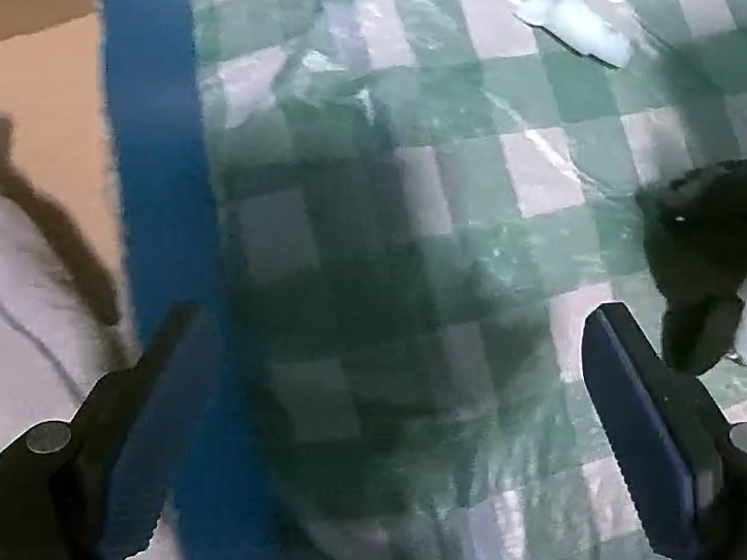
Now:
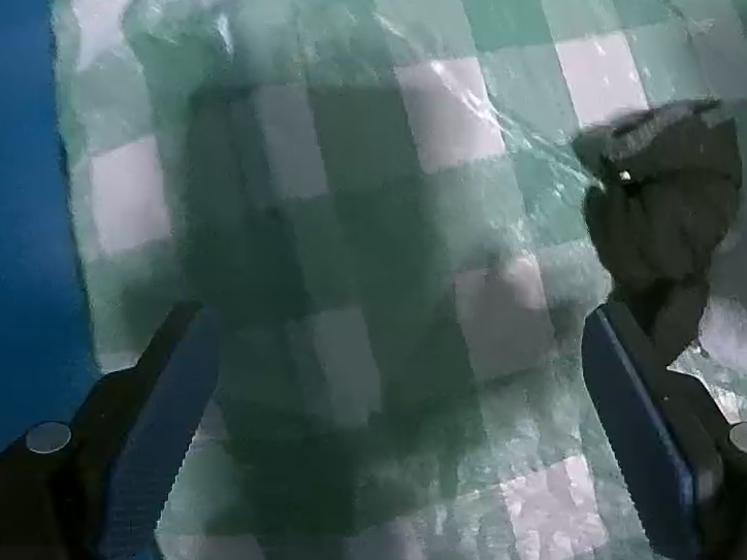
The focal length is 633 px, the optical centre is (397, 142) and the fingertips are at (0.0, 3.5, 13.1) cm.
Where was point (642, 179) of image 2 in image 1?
[692, 221]
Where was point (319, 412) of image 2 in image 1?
[446, 408]
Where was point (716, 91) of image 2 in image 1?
[746, 153]
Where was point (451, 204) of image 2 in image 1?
[544, 242]
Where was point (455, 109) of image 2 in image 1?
[546, 168]
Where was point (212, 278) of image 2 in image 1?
[355, 301]
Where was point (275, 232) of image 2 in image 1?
[411, 263]
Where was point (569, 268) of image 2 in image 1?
[633, 293]
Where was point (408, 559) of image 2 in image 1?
[510, 530]
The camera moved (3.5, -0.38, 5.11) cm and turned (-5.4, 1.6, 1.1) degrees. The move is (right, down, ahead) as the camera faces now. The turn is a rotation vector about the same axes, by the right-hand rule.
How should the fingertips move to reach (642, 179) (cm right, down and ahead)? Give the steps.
Same point in image 1: (692, 221)
Lens distortion: too large to triangulate
Depth by eye ≈ 18.1 cm
Right of the camera ≈ 7.4 cm
Down from the camera ≈ 1.1 cm
From the fingertips = (right, down, depth) − fingertips = (7.4, 1.1, 18.1) − (0.0, 3.5, 13.1) = (7.4, -2.4, 5.0) cm
Between the fingers? no
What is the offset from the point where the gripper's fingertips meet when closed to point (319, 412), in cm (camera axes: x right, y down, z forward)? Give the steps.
Same point in image 1: (446, 408)
Lens distortion: too large to triangulate
Depth by eye ≈ 17.2 cm
Right of the camera ≈ -2.3 cm
Down from the camera ≈ 7.9 cm
From the fingertips = (right, down, depth) − fingertips = (-2.3, 7.9, 17.2) − (0.0, 3.5, 13.1) = (-2.3, 4.4, 4.1) cm
Between the fingers? no
